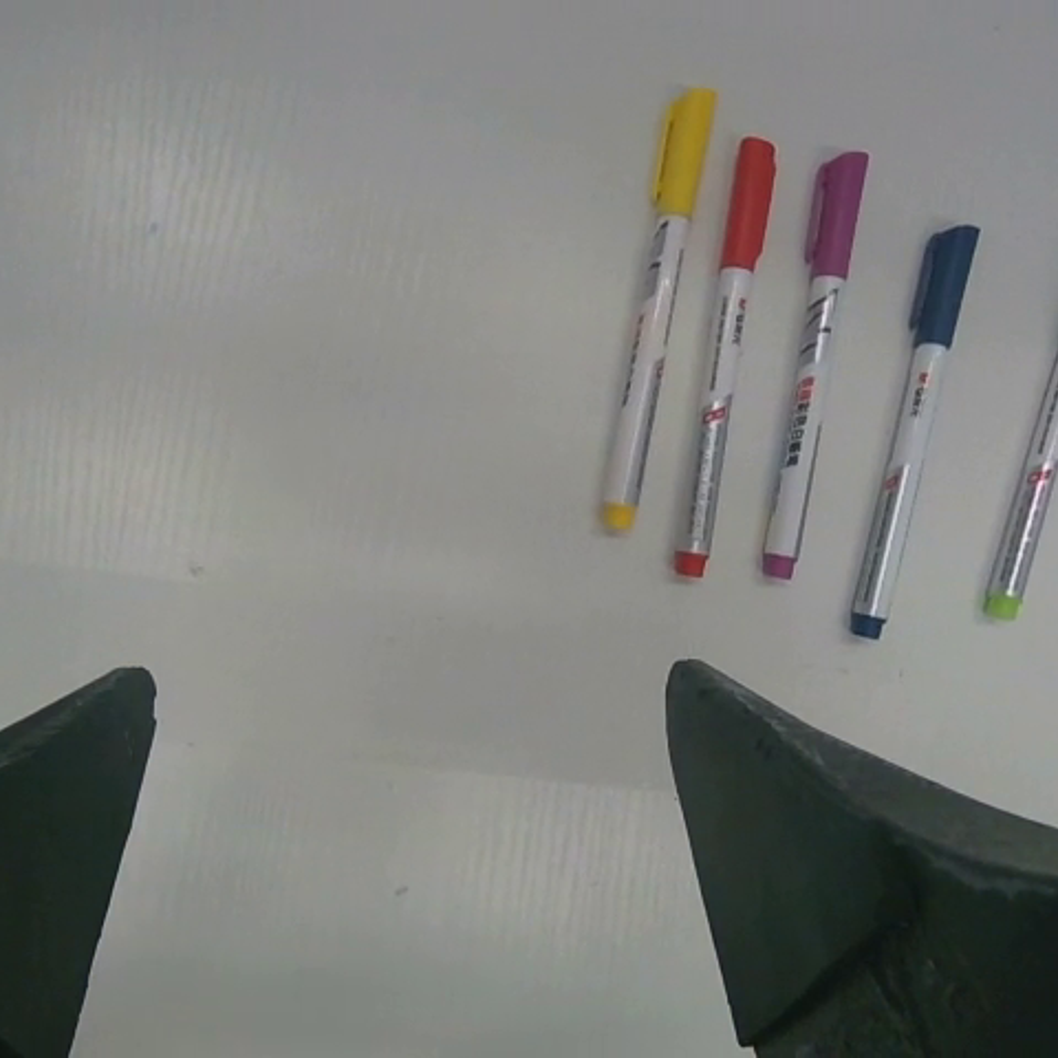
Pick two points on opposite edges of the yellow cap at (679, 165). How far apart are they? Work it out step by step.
Physical size ≈ 4.1 cm
Endpoints: (670, 217), (693, 89)
Size in the image = √((693 − 670)² + (217 − 89)²) = 130 px
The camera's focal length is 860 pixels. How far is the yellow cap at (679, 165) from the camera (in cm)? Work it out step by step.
Depth = focal length × physical size ÷ size in the image = 860 × 4.1 ÷ 130 = 27.1 cm
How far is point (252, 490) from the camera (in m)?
0.260
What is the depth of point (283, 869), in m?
0.266
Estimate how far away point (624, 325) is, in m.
0.276
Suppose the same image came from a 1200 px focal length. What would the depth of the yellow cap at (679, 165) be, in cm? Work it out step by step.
Depth = focal length × physical size ÷ size in the image = 1200 × 4.1 ÷ 130 = 37.8 cm
